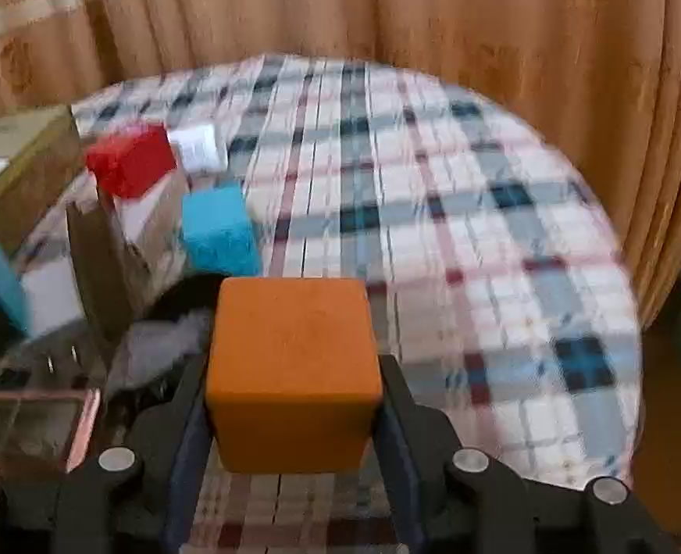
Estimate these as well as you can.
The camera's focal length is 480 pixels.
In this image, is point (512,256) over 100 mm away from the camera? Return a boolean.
True

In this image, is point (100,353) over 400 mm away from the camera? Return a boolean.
False

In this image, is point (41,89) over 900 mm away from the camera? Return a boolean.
False

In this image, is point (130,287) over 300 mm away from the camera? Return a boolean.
False

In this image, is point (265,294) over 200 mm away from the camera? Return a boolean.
False

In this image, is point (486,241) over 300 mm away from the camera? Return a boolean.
False

